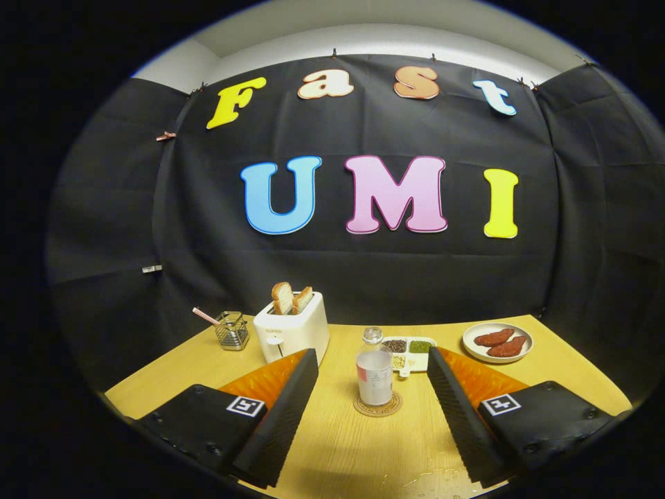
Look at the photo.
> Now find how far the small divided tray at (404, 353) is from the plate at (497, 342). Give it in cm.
about 24.8 cm
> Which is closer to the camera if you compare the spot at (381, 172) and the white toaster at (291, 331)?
the white toaster at (291, 331)
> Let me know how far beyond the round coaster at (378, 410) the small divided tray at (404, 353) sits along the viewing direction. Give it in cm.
about 16.9 cm
